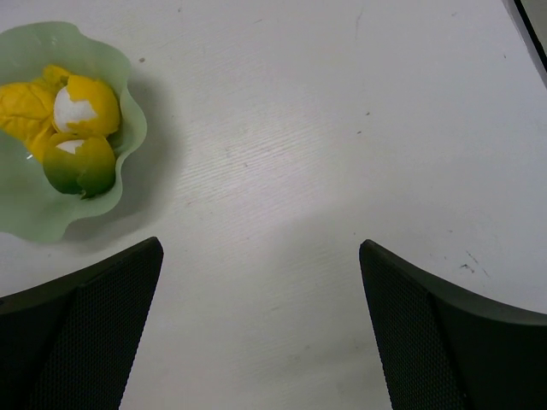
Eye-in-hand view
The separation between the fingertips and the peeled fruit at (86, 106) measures 29.0 cm.
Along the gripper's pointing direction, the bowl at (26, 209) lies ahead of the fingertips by 14.1 cm.
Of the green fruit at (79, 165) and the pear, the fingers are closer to the green fruit.
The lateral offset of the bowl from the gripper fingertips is 26.0 cm left.
